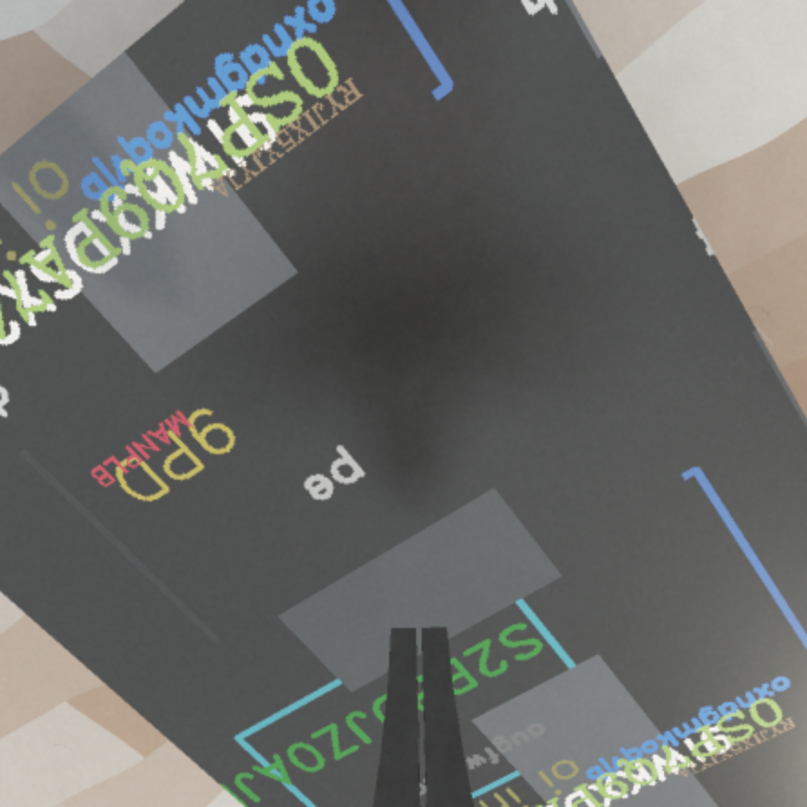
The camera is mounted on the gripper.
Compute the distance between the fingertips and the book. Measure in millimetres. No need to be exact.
42 mm

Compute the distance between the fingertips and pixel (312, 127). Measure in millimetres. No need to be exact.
90 mm

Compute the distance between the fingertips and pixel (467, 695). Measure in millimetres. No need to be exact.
51 mm

